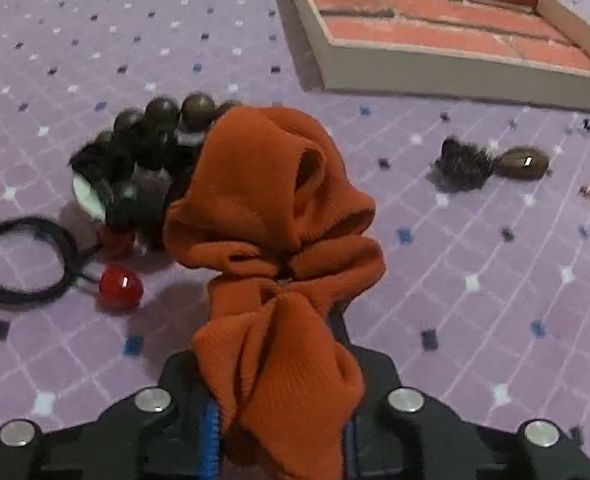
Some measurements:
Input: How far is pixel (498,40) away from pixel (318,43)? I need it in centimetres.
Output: approx. 21.4 cm
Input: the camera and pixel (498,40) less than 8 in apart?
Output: no
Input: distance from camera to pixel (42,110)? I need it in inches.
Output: approx. 9.4 in
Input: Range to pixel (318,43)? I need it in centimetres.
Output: approx. 28.7 cm
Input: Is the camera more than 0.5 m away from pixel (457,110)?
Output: no
